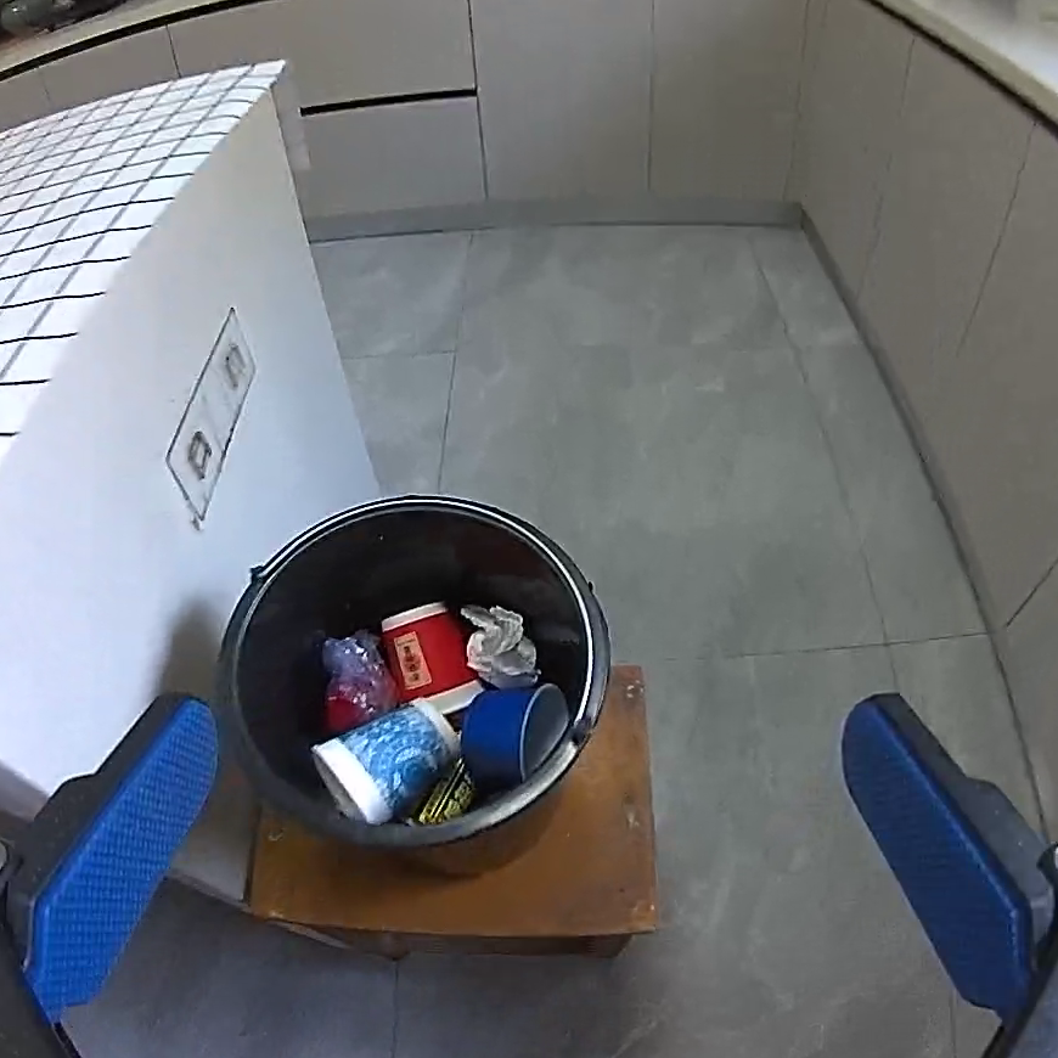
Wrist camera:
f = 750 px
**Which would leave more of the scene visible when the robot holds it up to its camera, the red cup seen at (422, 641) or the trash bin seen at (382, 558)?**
the red cup

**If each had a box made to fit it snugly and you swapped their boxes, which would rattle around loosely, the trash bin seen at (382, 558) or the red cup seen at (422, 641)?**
the red cup

